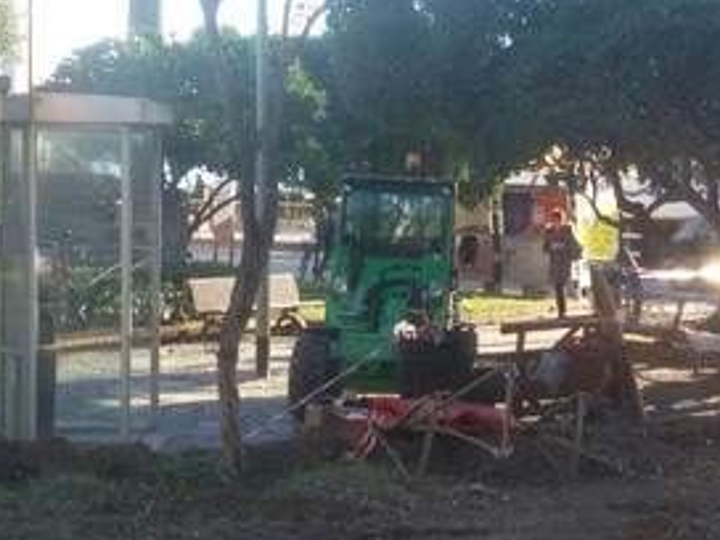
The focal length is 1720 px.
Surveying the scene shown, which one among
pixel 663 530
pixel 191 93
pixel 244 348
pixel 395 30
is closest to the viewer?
pixel 663 530

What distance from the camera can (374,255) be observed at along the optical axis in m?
16.6

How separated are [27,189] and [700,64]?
5224 mm

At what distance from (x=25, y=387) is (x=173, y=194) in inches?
690

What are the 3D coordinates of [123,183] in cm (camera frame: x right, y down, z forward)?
(-184, -68, 1380)

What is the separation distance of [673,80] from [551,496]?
383 centimetres

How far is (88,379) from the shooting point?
47.3ft

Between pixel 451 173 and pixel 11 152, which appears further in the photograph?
pixel 451 173

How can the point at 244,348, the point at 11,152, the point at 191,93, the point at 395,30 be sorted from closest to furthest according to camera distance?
the point at 11,152, the point at 395,30, the point at 244,348, the point at 191,93

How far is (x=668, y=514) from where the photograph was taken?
9.95 metres

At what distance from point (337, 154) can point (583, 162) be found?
1676 cm

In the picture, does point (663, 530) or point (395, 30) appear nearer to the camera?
point (663, 530)

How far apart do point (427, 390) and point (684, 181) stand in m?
2.87

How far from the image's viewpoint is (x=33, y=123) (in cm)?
1340

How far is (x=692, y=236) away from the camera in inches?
1580

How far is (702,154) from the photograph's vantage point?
46.1 ft

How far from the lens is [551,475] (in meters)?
11.7

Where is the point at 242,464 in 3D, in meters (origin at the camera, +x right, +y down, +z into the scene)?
(-0.77, 1.29, 11.62)

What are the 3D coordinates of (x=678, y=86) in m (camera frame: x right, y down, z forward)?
(2.49, -1.44, 13.23)

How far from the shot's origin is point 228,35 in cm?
3186

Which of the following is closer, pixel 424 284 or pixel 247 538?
pixel 247 538

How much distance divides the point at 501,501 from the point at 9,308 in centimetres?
479

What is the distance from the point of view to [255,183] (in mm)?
11478
